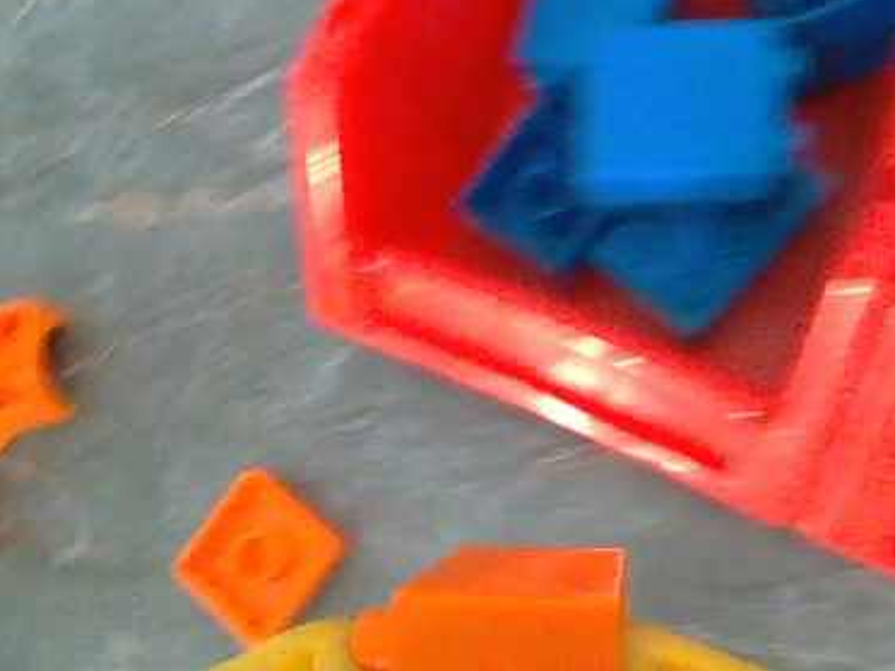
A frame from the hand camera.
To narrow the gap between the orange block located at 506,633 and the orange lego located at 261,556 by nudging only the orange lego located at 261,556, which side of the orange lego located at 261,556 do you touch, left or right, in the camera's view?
left

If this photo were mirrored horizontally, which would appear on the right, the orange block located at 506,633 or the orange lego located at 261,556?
the orange lego

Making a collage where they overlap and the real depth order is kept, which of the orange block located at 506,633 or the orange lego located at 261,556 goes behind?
the orange lego

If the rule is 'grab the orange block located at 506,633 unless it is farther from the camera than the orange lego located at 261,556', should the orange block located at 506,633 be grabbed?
yes

